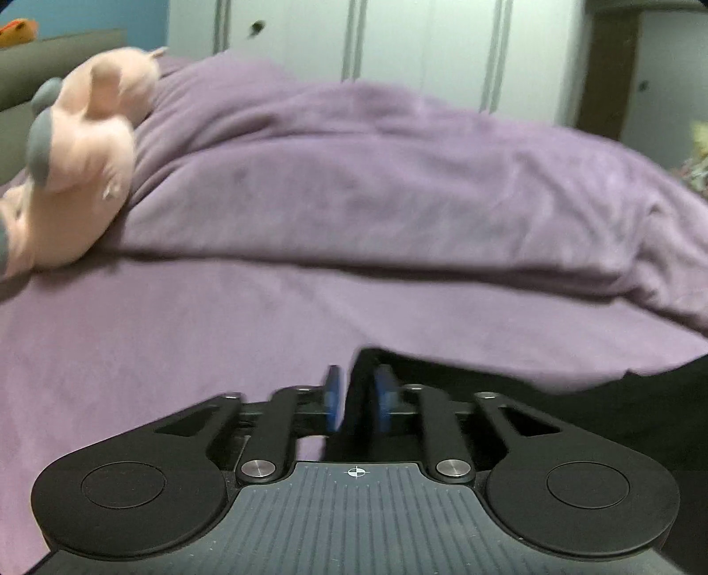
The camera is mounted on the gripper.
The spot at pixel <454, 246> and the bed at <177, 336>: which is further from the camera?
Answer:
That's the spot at pixel <454, 246>.
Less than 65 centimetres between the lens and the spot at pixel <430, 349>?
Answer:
yes
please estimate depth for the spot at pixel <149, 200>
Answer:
37.2 centimetres or so.
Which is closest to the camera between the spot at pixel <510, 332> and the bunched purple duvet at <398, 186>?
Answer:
The spot at pixel <510, 332>, by the look of it.
